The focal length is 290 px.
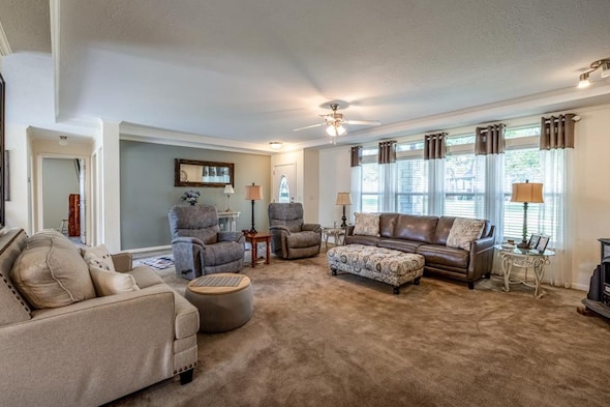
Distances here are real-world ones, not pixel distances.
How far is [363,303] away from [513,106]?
3.33 meters

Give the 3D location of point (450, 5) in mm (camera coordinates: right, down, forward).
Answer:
(947, -1291, 1916)

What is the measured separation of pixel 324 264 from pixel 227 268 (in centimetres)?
169

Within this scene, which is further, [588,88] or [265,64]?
[588,88]

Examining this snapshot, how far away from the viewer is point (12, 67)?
276 cm

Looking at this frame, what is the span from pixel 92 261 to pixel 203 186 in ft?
15.7

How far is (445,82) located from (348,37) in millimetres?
1560

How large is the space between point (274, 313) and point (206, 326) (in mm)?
730

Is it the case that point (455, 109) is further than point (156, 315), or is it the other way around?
point (455, 109)

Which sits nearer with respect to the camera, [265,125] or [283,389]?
[283,389]

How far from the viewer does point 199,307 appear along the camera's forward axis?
8.53ft

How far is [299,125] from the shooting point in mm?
5342

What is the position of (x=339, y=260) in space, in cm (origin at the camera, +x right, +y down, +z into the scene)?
(50, 83, 433)

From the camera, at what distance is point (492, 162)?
15.0 feet

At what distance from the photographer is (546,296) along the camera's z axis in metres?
3.69

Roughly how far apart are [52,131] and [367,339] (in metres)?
6.39

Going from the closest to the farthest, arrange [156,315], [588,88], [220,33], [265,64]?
1. [156,315]
2. [220,33]
3. [265,64]
4. [588,88]

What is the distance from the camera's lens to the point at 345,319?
297 centimetres

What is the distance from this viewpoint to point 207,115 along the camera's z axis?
459 cm

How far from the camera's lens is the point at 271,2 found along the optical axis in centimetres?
186

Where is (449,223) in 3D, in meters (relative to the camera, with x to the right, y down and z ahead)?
(2.26, 0.30, 4.66)

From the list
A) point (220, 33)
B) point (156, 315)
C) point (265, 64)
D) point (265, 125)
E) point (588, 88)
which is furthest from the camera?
point (265, 125)

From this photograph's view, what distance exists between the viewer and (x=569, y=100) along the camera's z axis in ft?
11.9
